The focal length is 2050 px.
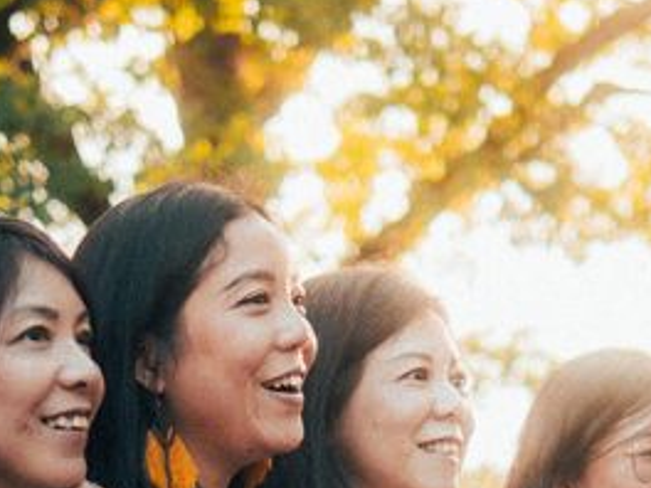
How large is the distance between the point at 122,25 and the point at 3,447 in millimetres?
9438

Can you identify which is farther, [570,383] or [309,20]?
[309,20]

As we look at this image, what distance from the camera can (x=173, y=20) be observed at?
493 inches

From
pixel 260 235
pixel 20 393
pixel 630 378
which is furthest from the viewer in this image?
pixel 630 378

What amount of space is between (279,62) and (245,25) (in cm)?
87

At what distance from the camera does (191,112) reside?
12127 millimetres

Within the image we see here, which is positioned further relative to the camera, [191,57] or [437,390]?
[191,57]

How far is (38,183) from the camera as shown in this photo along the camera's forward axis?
10.7 metres

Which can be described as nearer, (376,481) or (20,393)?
(20,393)

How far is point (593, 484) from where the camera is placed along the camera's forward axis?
4.85 m

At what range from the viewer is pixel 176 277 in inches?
135

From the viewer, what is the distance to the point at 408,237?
13.7 meters

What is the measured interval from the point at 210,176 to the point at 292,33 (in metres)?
7.82

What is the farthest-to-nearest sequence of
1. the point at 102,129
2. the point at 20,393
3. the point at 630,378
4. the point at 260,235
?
the point at 102,129
the point at 630,378
the point at 260,235
the point at 20,393

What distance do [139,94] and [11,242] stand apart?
29.4ft

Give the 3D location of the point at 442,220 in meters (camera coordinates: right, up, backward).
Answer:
(0.80, 0.16, -14.11)

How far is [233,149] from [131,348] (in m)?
7.90

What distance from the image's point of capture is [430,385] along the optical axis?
3971 millimetres

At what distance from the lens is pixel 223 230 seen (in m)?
3.47

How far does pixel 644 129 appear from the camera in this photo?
14736mm

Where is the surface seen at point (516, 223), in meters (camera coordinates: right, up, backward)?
(1.34, 0.15, -14.42)

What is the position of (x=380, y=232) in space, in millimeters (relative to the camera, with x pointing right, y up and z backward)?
(375, 75, -13872)

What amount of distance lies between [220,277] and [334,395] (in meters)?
0.61
